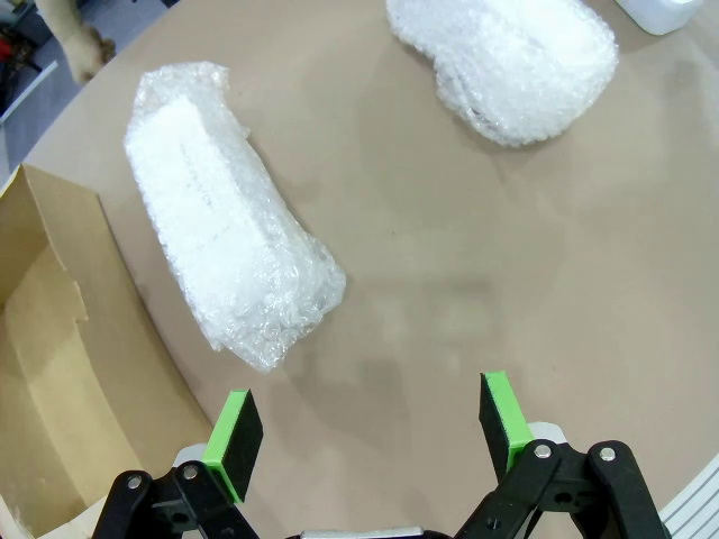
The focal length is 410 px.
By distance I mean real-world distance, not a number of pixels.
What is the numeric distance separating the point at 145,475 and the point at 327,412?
0.165 meters

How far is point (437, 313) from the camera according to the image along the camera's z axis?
243 millimetres

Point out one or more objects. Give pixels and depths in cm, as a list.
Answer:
- cardboard box [61,371]: 28.3 cm

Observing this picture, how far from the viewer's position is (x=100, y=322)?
8.39 inches

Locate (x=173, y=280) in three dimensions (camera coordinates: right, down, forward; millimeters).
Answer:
(-137, 3, 273)

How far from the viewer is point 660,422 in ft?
0.694

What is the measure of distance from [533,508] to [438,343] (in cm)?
16.6

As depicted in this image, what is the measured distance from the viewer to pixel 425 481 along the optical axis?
23.4cm

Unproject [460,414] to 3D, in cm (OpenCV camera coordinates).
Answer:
(5.9, 8.4, 23.5)

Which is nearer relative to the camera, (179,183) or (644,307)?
(179,183)

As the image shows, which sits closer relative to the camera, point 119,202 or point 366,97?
point 366,97

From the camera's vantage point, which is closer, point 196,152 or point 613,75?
point 196,152

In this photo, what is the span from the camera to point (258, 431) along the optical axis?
0.138 m

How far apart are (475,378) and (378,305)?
0.075 m

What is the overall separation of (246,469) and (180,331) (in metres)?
0.177

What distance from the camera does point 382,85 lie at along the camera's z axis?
263mm

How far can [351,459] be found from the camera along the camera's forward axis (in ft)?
0.794

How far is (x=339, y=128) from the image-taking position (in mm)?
265
